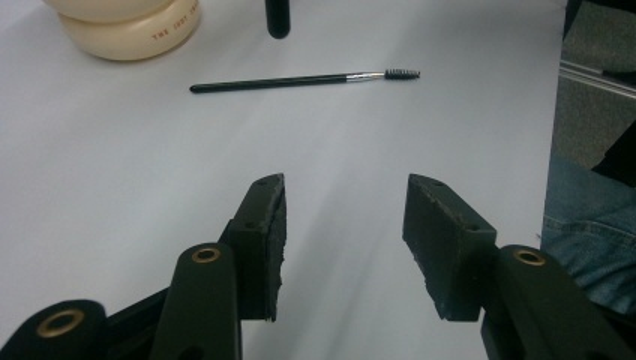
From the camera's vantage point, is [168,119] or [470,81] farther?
[470,81]

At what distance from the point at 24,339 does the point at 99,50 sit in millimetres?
249

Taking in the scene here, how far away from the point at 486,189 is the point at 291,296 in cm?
13.4

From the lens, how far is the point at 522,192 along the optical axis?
0.658 feet

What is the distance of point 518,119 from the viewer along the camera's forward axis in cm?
22.8

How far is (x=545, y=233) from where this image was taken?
0.294 m

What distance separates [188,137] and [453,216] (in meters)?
0.187

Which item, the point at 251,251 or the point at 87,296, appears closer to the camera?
the point at 251,251

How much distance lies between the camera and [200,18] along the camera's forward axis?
276 millimetres

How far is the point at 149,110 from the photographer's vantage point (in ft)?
0.748

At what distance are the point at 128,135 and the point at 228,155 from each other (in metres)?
0.072

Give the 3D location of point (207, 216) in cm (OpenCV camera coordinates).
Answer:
(-6.4, 2.2, 19.0)

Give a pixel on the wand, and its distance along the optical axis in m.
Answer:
[300, 78], 0.238 m

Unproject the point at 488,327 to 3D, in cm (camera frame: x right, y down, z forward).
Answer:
(3.7, 3.2, 6.9)

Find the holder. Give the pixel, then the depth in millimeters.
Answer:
(128, 29), 224 millimeters

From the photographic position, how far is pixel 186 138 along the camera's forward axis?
0.217m

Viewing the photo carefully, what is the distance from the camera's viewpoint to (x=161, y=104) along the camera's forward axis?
231mm

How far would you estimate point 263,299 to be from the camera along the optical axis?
0.075 m

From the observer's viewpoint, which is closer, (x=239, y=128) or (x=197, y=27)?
(x=239, y=128)
